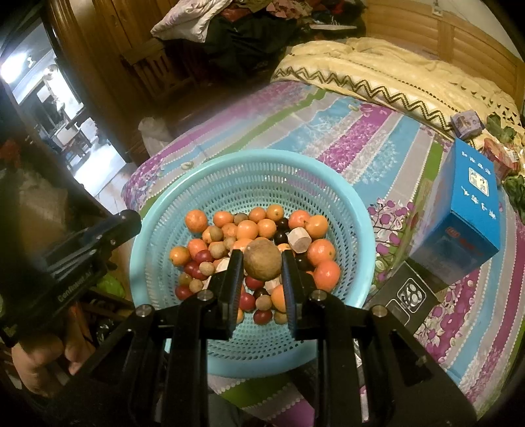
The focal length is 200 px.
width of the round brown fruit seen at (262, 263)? 2.1 cm
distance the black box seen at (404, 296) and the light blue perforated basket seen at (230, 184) 33.6 cm
